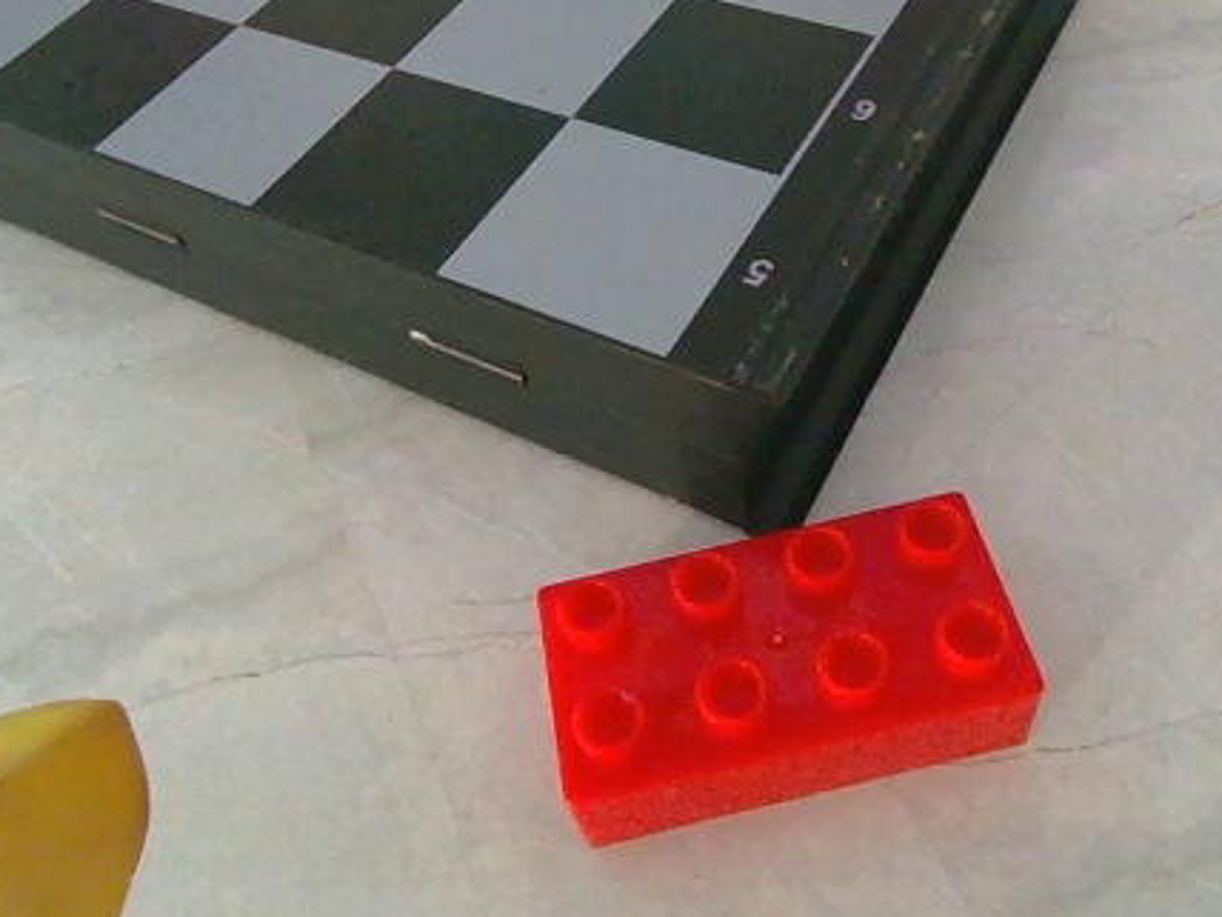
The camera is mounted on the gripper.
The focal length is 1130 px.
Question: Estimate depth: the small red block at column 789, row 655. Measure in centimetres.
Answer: About 15.0 cm

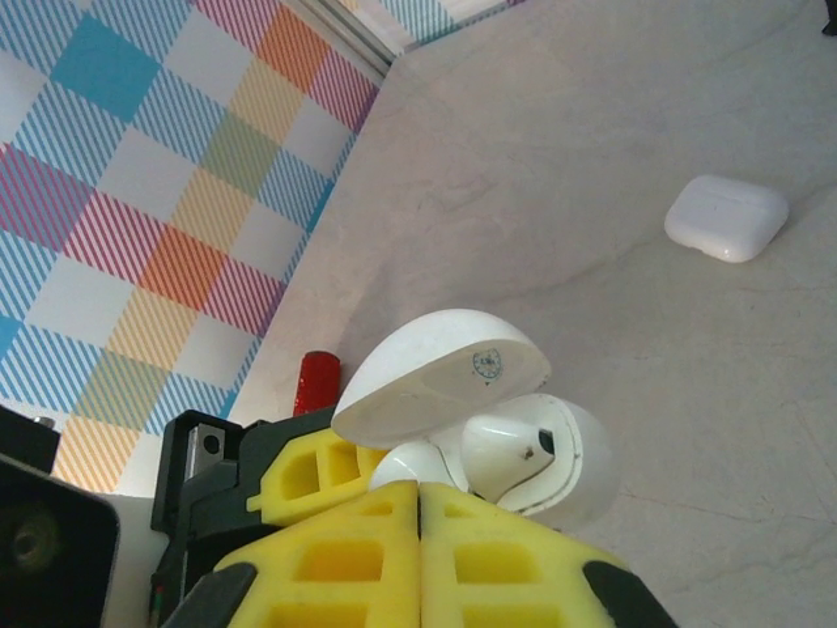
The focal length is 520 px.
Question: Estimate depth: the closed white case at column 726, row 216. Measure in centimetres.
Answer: About 28.5 cm

